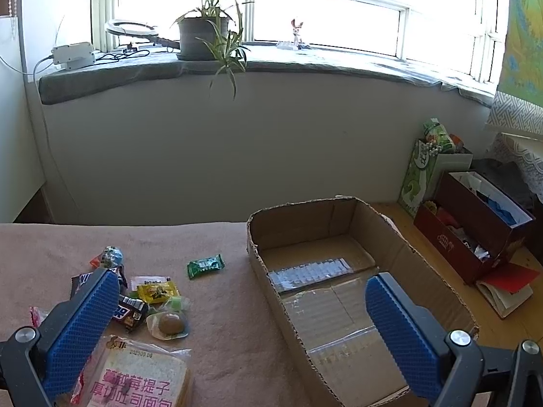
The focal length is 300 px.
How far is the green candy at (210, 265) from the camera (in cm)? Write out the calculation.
True size ≈ 4.8 cm
Opposite edges: (187, 271), (223, 262)
Size in the image = √((223 - 187)² + (271 - 262)²) = 37 px
Distance = focal length × true size / size in the image = 300 × 4.8 / 37 = 38.9 cm
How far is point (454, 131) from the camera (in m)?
0.829
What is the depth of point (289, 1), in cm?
125.6
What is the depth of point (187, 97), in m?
0.720
